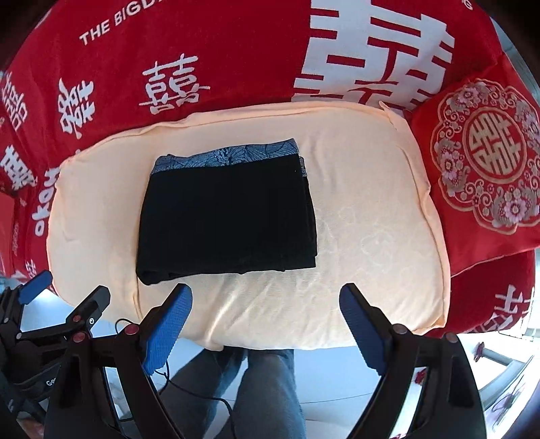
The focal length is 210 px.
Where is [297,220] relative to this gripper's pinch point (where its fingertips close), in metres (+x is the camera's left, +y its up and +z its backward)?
(-0.039, 0.047, -0.146)

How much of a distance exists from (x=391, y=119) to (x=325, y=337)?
1.592ft

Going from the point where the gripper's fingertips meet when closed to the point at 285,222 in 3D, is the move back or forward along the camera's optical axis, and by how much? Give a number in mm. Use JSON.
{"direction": "forward", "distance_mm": 148}

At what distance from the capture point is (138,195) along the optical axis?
414 millimetres

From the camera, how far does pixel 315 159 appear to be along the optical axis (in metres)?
0.370

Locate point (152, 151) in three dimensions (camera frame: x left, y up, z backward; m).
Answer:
(0.276, 0.183, -0.422)

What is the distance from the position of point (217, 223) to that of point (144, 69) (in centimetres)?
36.2

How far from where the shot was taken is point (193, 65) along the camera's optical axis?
0.950ft

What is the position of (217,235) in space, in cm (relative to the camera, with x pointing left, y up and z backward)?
(6.9, -1.1, -28.4)

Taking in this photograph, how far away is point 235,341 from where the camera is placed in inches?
13.08

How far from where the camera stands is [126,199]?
41.4cm

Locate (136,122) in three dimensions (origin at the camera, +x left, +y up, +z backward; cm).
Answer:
(33.5, 27.0, -40.8)

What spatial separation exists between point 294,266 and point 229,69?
370 millimetres

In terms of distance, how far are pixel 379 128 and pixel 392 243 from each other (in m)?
0.253

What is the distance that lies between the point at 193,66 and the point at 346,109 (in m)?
0.334

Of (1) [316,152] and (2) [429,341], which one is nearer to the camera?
(2) [429,341]

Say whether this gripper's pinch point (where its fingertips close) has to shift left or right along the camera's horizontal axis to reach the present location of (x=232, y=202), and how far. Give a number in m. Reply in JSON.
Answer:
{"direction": "left", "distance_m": 0.051}

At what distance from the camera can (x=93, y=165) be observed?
437 millimetres

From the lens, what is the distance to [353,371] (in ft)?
2.607

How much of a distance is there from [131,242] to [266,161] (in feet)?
1.127

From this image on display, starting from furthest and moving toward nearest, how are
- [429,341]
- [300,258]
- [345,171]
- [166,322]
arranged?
1. [345,171]
2. [300,258]
3. [166,322]
4. [429,341]

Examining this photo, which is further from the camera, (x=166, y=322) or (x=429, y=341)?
(x=166, y=322)

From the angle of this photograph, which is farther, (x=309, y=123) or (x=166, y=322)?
(x=309, y=123)

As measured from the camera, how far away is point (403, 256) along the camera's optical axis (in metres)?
0.320

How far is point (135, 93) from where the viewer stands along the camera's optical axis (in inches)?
12.76

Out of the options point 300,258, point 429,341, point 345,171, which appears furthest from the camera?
point 345,171

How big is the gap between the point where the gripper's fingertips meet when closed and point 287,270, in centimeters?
20.7
